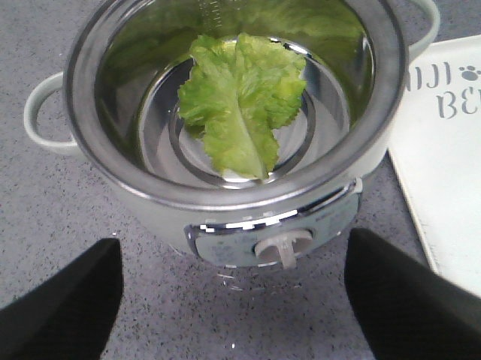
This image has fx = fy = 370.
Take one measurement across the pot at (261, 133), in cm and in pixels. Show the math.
Physical size ≈ 24.0 cm
Edges: (28, 133), (388, 133)
Size in the image = 388 − 28 = 360 px
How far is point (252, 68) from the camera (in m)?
0.331
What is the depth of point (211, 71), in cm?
33.5
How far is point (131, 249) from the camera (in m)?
0.348
